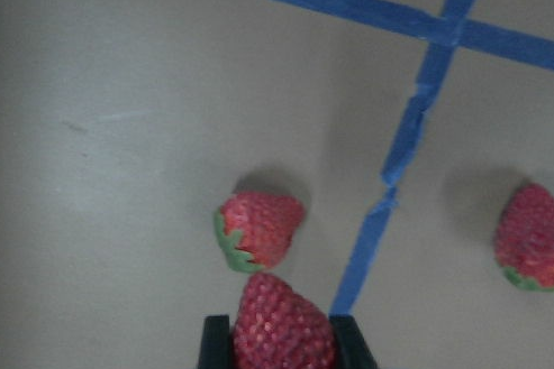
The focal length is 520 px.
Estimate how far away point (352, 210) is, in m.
0.215
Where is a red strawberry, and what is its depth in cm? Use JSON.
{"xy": [284, 343], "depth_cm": 12.7}
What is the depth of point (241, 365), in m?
0.129
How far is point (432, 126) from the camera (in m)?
0.199
